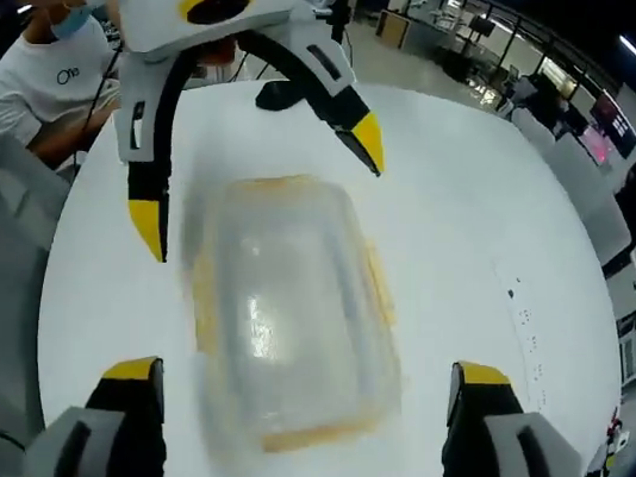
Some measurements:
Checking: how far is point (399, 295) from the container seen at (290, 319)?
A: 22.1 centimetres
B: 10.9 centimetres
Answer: B
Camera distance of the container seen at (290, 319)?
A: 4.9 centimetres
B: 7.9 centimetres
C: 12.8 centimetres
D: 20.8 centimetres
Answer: D
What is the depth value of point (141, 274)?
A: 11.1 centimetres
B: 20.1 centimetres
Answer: B
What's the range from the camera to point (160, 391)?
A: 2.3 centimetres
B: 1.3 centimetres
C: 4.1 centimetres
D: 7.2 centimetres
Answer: D
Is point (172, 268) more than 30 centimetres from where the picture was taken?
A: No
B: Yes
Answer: A
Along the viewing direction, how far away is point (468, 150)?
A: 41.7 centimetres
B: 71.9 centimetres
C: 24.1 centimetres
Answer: A
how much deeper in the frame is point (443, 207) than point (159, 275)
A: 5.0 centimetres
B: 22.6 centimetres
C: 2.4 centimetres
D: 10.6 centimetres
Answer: D
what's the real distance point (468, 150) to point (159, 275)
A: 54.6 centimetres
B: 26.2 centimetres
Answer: A
